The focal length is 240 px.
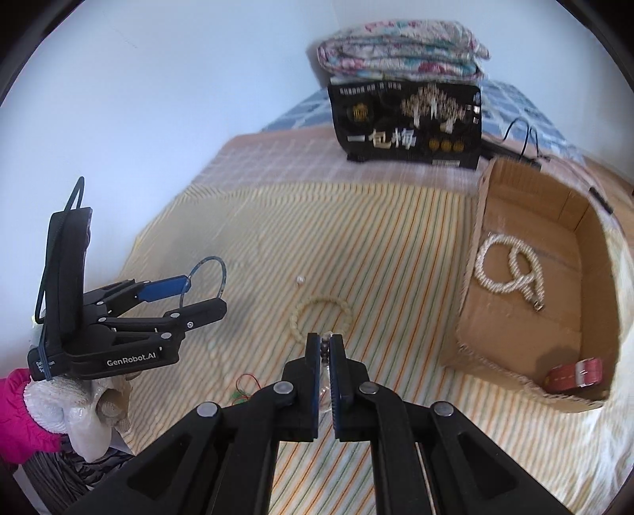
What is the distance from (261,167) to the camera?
1.500ft

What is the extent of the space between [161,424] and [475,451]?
30.9 centimetres

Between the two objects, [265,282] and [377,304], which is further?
[265,282]

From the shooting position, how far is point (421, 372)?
0.181m

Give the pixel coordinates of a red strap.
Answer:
(575, 374)

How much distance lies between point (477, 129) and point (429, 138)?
79 millimetres

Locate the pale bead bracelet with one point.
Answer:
(321, 319)

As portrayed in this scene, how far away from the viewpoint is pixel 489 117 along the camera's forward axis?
1.487 ft

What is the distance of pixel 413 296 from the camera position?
221mm

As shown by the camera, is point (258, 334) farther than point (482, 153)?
No

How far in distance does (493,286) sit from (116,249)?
65.1cm

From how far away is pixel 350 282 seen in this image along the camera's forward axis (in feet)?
0.820

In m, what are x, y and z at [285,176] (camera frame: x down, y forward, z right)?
(-0.178, 0.407, -0.061)

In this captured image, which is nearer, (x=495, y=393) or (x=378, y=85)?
(x=495, y=393)

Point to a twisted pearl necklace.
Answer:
[511,269]

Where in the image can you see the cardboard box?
(527,357)

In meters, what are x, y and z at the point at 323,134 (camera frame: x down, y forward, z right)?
(-0.322, 0.488, 0.009)

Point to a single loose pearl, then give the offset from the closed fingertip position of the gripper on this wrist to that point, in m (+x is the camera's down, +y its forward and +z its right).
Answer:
(300, 279), offset (-0.033, 0.133, -0.022)

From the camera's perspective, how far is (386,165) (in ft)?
1.167

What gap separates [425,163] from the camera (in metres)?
0.336

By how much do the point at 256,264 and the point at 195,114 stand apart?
19.96 inches

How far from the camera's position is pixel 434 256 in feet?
0.790
